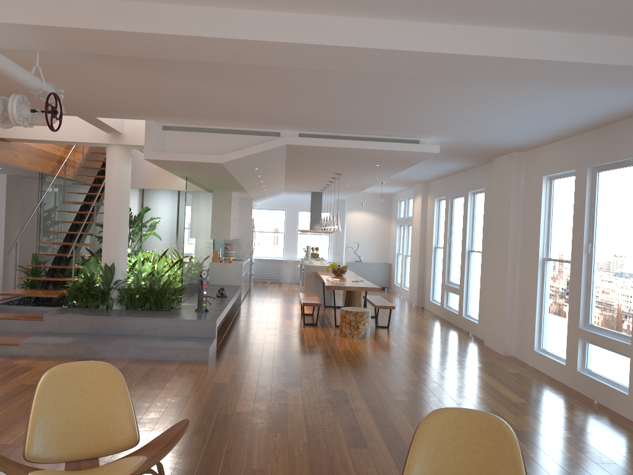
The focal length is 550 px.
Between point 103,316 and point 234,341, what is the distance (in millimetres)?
1714

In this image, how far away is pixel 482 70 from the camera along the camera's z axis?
3.57 metres

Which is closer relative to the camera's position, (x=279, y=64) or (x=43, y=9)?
(x=43, y=9)

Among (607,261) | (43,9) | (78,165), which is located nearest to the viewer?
(43,9)

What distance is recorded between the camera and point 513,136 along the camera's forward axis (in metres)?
6.21

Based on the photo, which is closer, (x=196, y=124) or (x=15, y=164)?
(x=196, y=124)

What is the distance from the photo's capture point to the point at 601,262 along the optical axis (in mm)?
5515

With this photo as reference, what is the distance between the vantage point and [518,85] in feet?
13.6

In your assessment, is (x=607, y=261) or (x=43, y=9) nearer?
(x=43, y=9)

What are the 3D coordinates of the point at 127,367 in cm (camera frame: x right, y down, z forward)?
(-201, 138, 583)

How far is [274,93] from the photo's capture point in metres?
4.75

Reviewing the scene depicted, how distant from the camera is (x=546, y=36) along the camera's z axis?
3.30 metres

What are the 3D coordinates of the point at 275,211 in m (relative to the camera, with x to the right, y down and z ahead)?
(-1.23, -0.77, 16.39)

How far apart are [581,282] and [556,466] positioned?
2503 millimetres

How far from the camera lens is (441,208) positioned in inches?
446

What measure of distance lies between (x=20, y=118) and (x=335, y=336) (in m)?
5.45

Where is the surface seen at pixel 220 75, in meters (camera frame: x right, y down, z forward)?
(-0.74, -1.26, 4.25)

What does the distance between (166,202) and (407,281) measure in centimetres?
621

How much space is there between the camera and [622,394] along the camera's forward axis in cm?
495

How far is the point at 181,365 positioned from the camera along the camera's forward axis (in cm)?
601

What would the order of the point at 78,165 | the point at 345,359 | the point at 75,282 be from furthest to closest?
the point at 78,165 → the point at 75,282 → the point at 345,359

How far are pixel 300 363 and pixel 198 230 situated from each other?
159 inches

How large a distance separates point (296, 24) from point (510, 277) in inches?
205
